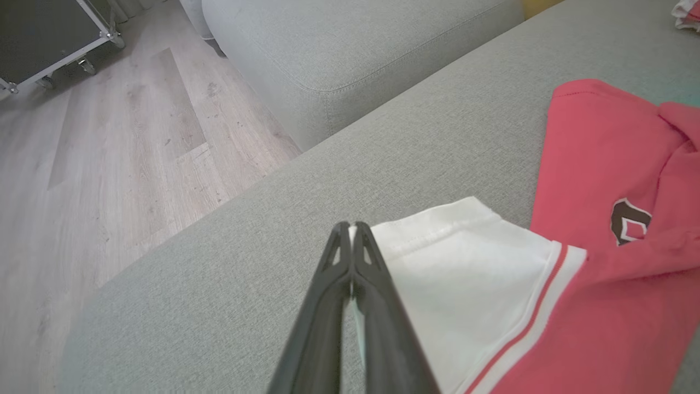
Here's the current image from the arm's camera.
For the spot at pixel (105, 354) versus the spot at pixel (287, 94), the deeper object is the spot at pixel (287, 94).
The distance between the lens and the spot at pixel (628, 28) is 33.8cm.
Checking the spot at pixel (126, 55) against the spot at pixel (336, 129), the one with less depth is the spot at pixel (336, 129).
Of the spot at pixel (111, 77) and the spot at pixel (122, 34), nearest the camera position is the spot at pixel (111, 77).
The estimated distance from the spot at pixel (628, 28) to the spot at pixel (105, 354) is 74.6cm.
